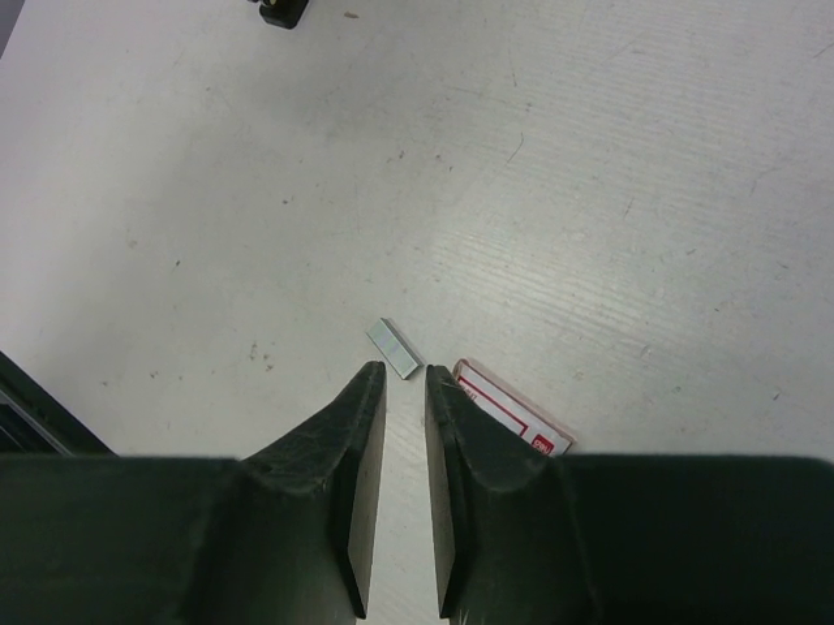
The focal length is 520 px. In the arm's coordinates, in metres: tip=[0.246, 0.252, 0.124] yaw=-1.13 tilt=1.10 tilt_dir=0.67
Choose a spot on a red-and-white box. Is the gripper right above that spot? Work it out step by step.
Red-and-white box: pixel (497, 397)
Spot straight below the gripper: (501, 387)
Gap right in the image ~ -0.002 m
Gap up in the image ~ -0.005 m
Image right, in the arm's axes = (cos(yaw), sin(yaw)) = (cos(-1.13), sin(-1.13)) = (0.427, -0.904)
Image up, in the arm's axes = (-sin(yaw), cos(yaw)) = (0.904, 0.427)
Move = gap right * image right + gap up * image up = -0.002 * (0.427, -0.904) + (-0.005) * (0.904, 0.427) = (-0.005, 0.000) m
Goal = tip + move = (0.246, 0.252) + (-0.005, 0.000) = (0.241, 0.252) m
Distance to move = sqrt((-0.005)**2 + 0.000**2) = 0.005 m
Lined up (within 0.02 m)? 0.005 < 0.02, so yes
